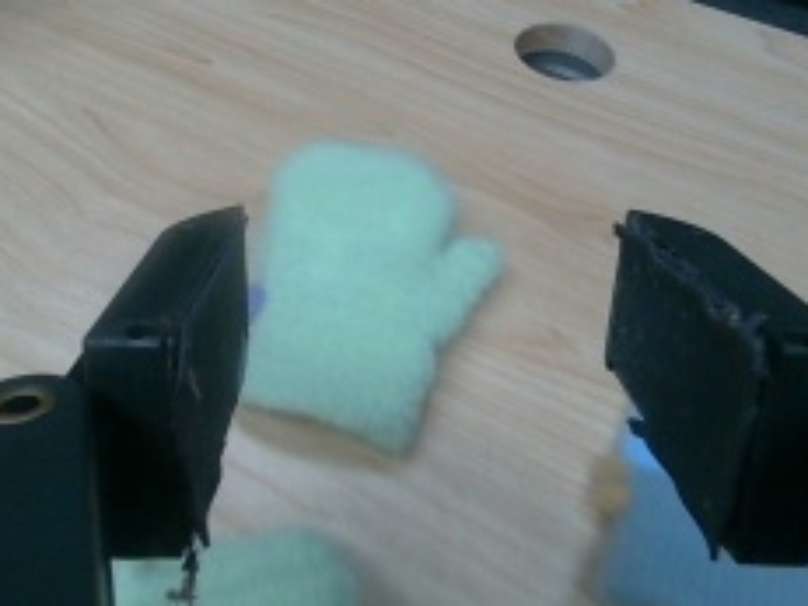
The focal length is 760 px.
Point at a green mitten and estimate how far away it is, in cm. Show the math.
Pixel: (376, 285)
Edge pixels: (263, 257), (462, 323)
Span in the image = √((462 − 263)² + (323 − 257)²) = 210 px
Real span ≈ 7.1 cm
Distance = focal length × real span / span in the image = 760 × 7.1 / 210 = 25.7 cm
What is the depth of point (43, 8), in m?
0.388
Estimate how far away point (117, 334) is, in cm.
6.9
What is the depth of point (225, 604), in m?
0.178
